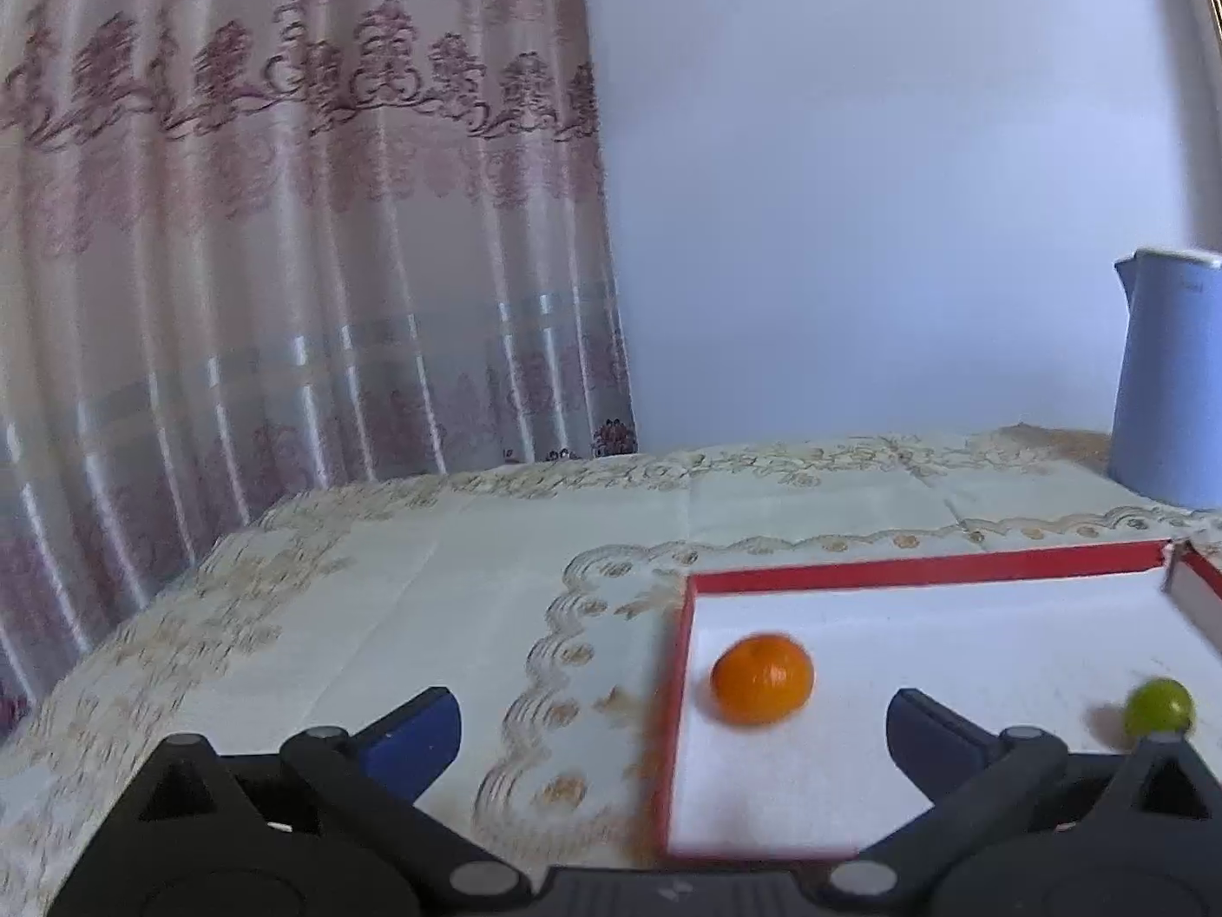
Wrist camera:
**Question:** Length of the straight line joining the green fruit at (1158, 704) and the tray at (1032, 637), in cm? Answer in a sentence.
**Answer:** The segment joining the green fruit at (1158, 704) and the tray at (1032, 637) has a length of 10.0 cm.

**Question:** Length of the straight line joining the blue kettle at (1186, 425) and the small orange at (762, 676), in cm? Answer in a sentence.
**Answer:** The segment joining the blue kettle at (1186, 425) and the small orange at (762, 676) has a length of 46.7 cm.

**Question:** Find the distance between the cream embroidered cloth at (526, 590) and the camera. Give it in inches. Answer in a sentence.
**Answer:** In camera coordinates, the cream embroidered cloth at (526, 590) has a depth of 16.5 in.

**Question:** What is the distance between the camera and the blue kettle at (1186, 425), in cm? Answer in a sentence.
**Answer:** The depth of the blue kettle at (1186, 425) is 42.9 cm.

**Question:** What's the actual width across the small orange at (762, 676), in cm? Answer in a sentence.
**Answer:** The true width of the small orange at (762, 676) is 4.3 cm.

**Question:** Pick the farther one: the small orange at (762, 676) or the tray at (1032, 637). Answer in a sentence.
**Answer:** Of the small orange at (762, 676) and the tray at (1032, 637), the more remote from the camera is the tray.

